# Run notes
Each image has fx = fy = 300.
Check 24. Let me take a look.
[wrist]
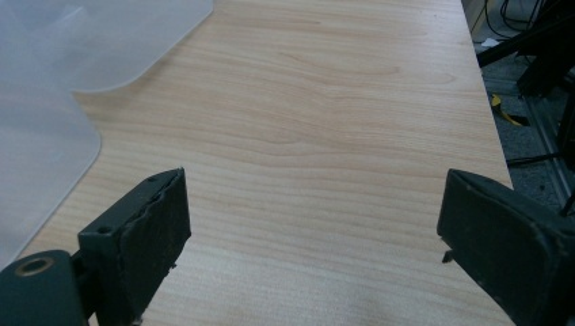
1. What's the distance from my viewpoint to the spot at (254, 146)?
18.7 centimetres
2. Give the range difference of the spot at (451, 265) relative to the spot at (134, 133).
-5.3 centimetres
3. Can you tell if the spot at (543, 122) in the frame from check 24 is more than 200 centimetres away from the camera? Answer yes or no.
no
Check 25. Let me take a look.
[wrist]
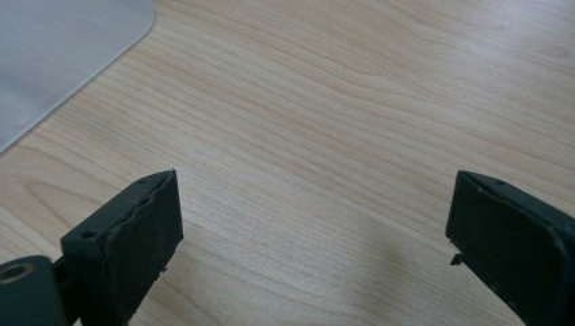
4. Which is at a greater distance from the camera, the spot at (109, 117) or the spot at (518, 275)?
the spot at (109, 117)
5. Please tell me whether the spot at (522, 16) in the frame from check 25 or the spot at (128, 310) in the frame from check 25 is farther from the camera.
the spot at (522, 16) in the frame from check 25
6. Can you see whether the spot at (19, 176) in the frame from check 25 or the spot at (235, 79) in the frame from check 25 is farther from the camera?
the spot at (235, 79) in the frame from check 25
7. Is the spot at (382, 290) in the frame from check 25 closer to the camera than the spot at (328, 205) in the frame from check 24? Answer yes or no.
yes
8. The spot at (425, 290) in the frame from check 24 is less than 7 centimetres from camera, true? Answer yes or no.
no
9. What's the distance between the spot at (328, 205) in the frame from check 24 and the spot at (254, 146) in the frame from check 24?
6.1 centimetres
